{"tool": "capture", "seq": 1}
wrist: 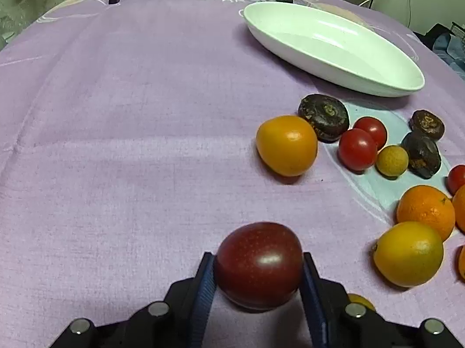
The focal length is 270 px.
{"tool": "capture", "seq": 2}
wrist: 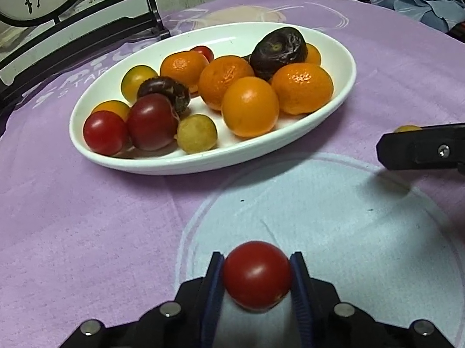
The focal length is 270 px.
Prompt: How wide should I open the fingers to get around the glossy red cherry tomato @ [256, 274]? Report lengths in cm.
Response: 3

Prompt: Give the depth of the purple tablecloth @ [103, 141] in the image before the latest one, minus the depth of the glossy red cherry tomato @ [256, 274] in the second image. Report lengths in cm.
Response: 5

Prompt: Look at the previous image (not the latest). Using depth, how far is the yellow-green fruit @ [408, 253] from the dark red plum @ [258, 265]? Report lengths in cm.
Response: 8

